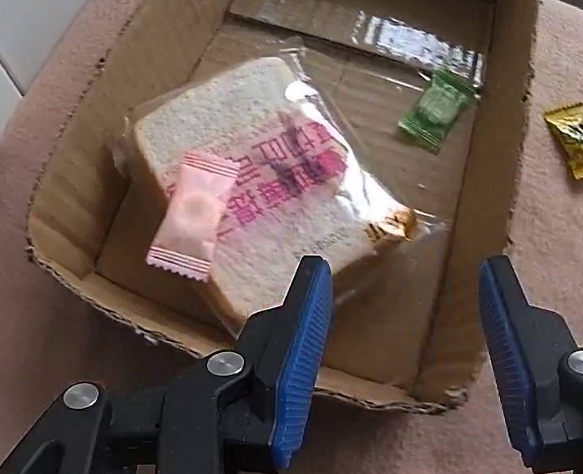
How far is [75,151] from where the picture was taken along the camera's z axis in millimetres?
185

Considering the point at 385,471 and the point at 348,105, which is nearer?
the point at 385,471

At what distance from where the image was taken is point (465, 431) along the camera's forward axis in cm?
20.3

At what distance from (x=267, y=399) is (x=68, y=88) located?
0.233 meters

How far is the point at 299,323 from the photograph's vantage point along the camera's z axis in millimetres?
98

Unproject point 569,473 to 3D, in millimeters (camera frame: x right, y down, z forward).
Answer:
(123, 122, 194)

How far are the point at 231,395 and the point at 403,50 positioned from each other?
229mm

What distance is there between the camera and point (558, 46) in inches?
10.59

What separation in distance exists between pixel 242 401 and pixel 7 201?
0.686 feet

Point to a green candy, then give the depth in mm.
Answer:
(436, 110), 242 mm

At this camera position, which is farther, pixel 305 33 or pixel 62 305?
pixel 305 33

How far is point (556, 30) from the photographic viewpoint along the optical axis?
0.273 meters

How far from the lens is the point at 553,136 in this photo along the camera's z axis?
0.822 feet

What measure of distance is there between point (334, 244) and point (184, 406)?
0.111 meters

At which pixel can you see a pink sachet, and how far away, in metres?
(194, 211), 0.178 metres

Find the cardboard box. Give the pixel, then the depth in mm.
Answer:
(516,58), 209 mm

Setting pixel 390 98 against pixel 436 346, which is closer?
pixel 436 346

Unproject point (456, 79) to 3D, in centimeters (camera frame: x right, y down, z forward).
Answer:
(8.9, -8.5, 24.9)

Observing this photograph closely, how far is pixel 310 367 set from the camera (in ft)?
0.321

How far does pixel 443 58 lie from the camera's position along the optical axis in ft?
0.839
